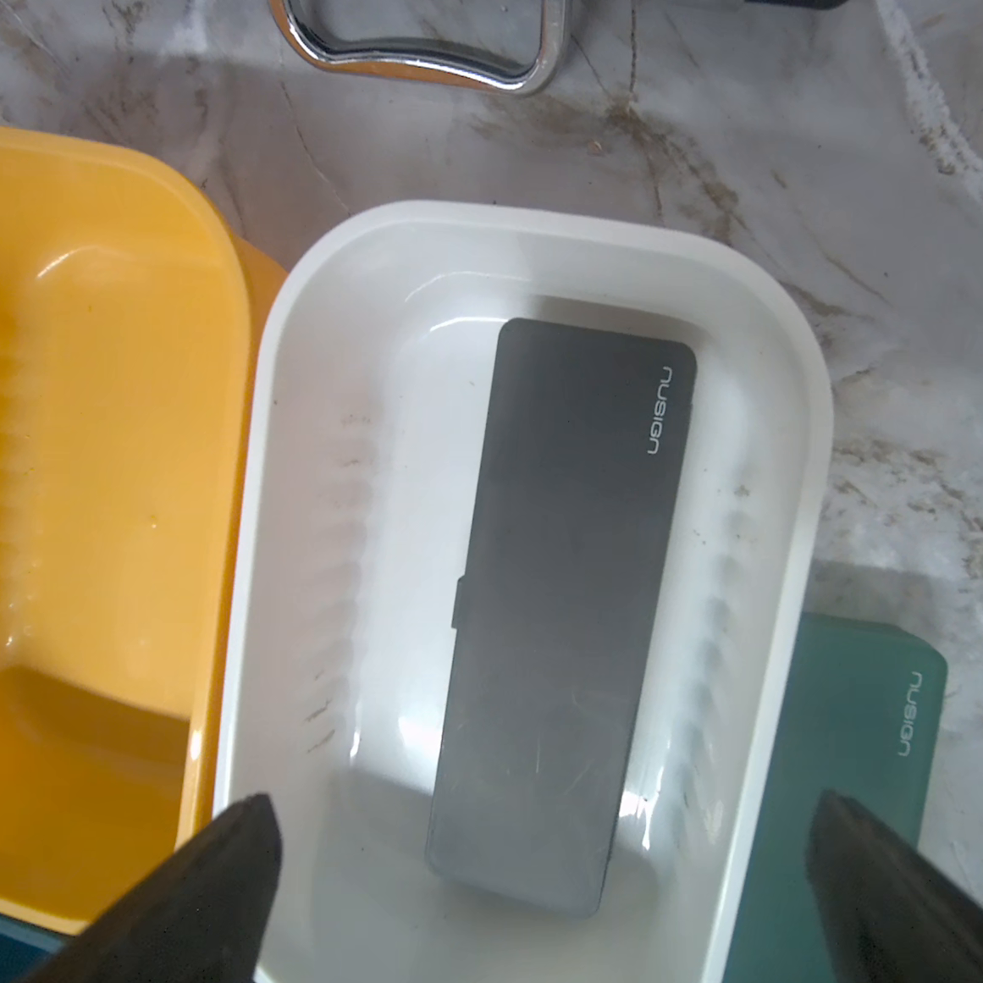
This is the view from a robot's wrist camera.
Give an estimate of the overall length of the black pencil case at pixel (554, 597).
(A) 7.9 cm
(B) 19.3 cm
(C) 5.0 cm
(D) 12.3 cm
B
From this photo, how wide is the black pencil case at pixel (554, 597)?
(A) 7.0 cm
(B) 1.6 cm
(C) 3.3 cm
A
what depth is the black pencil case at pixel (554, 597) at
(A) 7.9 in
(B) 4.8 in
A
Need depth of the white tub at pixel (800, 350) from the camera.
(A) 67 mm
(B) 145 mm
B
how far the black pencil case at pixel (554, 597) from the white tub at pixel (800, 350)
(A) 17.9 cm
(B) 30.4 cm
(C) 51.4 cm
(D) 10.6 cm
D
